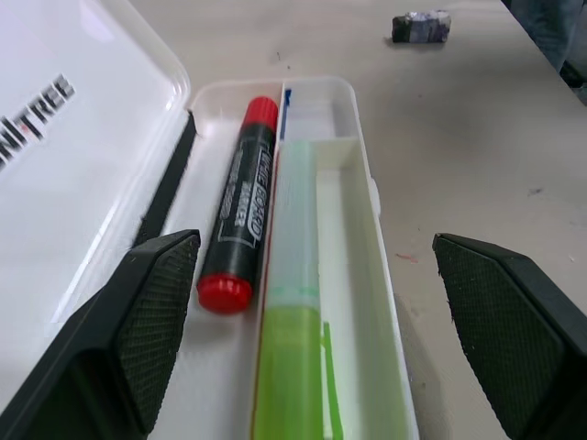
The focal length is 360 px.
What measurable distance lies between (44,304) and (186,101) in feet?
0.40

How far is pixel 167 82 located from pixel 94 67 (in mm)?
41

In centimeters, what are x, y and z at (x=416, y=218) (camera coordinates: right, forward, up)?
(4.9, 14.2, 0.1)

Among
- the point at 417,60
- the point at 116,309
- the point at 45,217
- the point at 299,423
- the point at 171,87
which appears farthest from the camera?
the point at 417,60

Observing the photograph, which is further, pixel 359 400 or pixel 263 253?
pixel 263 253

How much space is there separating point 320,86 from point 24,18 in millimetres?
130

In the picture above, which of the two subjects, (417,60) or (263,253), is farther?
(417,60)

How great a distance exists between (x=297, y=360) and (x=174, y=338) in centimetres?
3.1

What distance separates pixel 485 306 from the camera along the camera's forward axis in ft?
0.25

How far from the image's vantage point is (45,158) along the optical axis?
11.6 cm

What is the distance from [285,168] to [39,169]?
8.4 cm

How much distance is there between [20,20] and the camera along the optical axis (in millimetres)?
121

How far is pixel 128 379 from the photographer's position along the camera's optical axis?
0.06 m

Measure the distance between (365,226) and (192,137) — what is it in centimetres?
9.9

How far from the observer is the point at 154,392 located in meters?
0.07

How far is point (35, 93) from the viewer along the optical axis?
0.12 metres

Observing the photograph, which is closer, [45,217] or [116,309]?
[116,309]

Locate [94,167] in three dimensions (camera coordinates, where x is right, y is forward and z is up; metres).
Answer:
(-0.072, 0.131, 0.020)

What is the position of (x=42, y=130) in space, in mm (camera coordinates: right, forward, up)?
(-82, 118, 30)

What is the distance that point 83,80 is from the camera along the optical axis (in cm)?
13.8

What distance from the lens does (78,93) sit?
5.28 inches

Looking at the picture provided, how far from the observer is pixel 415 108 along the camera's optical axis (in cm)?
19.7

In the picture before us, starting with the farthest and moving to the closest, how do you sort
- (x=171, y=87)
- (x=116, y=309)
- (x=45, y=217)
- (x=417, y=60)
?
1. (x=417, y=60)
2. (x=171, y=87)
3. (x=45, y=217)
4. (x=116, y=309)
